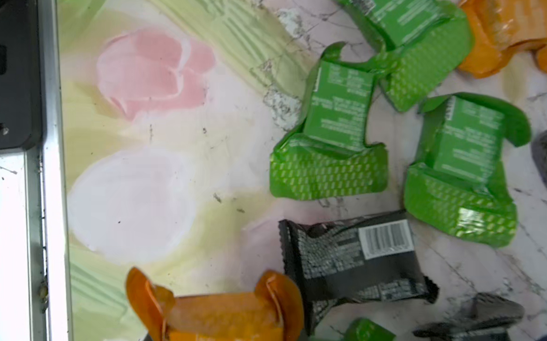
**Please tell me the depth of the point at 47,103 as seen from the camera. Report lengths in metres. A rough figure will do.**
0.15 metres

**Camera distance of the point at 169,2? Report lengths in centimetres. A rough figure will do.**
18 centimetres

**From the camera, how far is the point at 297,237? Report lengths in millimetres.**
157 millimetres

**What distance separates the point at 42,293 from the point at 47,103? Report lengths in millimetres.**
95 millimetres

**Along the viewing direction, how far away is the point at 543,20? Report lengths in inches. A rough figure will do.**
8 inches

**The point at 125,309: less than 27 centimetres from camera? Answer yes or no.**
Yes

